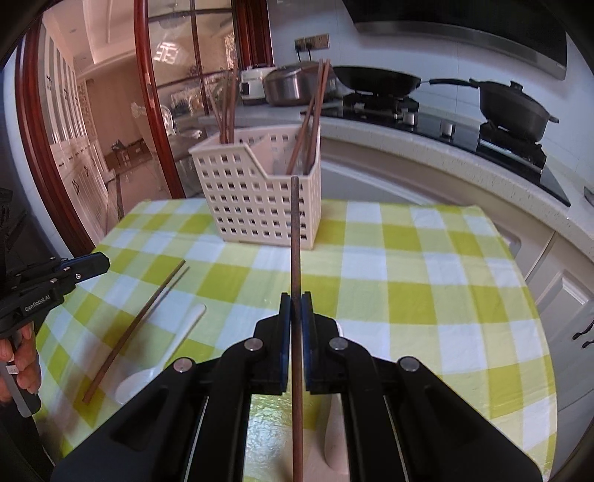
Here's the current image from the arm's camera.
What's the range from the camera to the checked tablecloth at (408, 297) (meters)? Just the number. 0.23
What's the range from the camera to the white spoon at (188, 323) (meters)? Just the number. 0.23
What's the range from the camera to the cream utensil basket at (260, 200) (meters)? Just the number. 0.27
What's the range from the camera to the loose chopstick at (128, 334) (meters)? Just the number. 0.21
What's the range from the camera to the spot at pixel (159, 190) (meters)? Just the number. 2.37
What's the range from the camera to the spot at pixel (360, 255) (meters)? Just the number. 0.29
